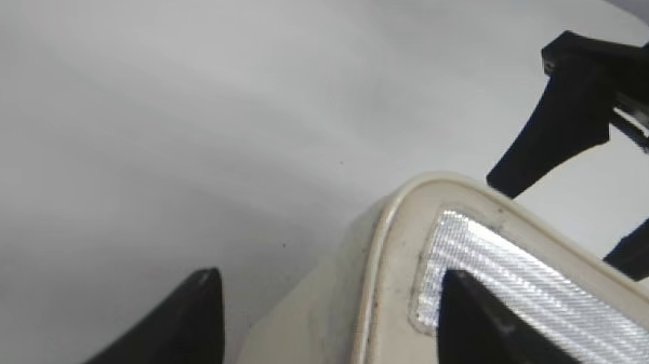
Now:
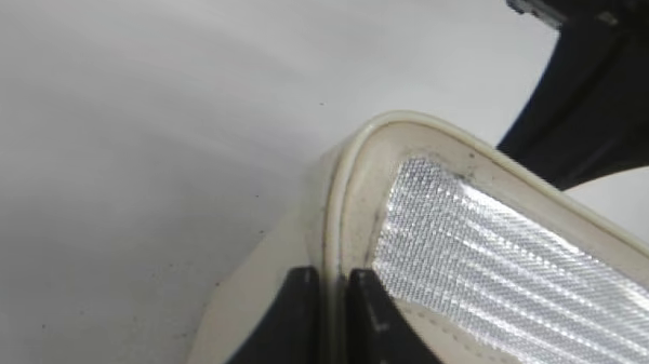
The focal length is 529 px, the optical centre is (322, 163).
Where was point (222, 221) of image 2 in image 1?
[235, 270]
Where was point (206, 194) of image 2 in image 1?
[221, 246]
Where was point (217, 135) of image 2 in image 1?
[231, 193]
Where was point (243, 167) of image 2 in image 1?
[254, 222]
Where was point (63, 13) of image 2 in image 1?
[102, 91]
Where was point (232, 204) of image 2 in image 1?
[243, 254]
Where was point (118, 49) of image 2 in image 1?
[147, 120]
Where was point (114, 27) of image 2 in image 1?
[144, 102]
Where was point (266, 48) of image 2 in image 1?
[274, 117]
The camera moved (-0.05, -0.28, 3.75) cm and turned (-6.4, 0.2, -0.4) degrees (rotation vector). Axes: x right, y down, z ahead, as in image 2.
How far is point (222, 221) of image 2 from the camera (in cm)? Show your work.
Same point in image 1: (235, 270)
Lens distortion: small
Without the rotation = (235, 270) rotated by (6.4, -0.2, 0.4) degrees = (234, 209)
Disparity in x = 234 - 222 = 12 px
Pixels from centre = 234 - 322 = -88 px
Depth = (focal length * move right - pixels from centre * move ahead) / disparity = (529 * (-0.05) - (-88) * 3.75) / 12 = (-26.45 - (-330)) / 12 = 303.55 / 12 = 25.3 cm
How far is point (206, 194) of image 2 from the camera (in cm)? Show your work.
Same point in image 1: (221, 246)
Lens distortion: small
Without the rotation = (221, 246) rotated by (6.4, -0.2, 0.4) degrees = (220, 186)
Disparity in x = 220 - 206 = 14 px
Pixels from centre = 220 - 322 = -102 px
Depth = (focal length * move right - pixels from centre * move ahead) / disparity = (529 * (-0.05) - (-102) * 3.75) / 14 = (-26.45 - (-382.5)) / 14 = 356.05 / 14 = 25.4 cm
